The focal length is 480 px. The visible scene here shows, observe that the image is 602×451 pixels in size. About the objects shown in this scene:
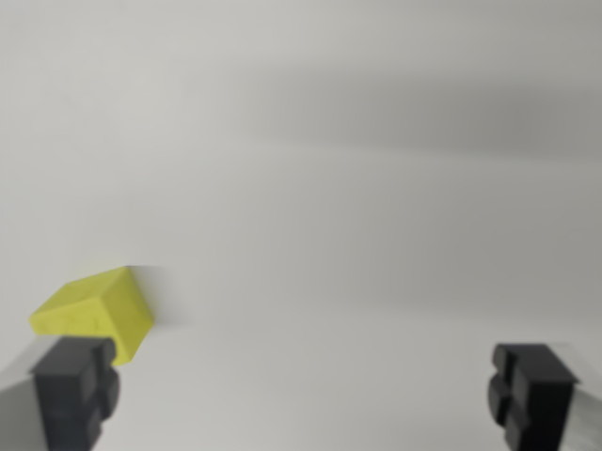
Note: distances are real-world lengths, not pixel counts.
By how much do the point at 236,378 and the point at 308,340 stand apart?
0.072 meters

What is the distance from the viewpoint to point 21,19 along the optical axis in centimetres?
31.5

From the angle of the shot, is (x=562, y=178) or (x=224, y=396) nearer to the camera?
(x=562, y=178)

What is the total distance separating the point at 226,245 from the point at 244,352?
0.097 metres

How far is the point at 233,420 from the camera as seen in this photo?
0.423 m

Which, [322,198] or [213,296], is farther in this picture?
[213,296]

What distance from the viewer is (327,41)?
1.052 ft

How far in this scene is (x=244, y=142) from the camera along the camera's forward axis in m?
0.342

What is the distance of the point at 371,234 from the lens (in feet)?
1.202

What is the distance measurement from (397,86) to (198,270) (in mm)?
202

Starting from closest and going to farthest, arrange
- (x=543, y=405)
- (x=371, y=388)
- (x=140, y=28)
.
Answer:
(x=543, y=405)
(x=140, y=28)
(x=371, y=388)

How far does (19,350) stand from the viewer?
1.297ft

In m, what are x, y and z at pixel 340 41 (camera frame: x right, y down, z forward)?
(0.021, -0.124, 0.321)

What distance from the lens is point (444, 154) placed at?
0.347 metres

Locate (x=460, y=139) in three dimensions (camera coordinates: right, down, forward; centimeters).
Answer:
(10.9, -6.3, 34.3)

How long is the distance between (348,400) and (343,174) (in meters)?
0.202

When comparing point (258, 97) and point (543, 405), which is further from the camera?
point (258, 97)

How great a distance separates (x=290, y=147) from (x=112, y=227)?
0.487 feet

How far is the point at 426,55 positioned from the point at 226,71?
13.7cm

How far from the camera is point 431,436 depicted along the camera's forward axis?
16.94 inches

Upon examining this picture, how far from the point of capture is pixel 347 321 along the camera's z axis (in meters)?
0.391

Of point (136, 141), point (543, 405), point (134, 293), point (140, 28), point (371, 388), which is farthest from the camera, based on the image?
point (371, 388)

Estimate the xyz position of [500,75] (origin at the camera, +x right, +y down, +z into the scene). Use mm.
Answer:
(132, -104, 329)
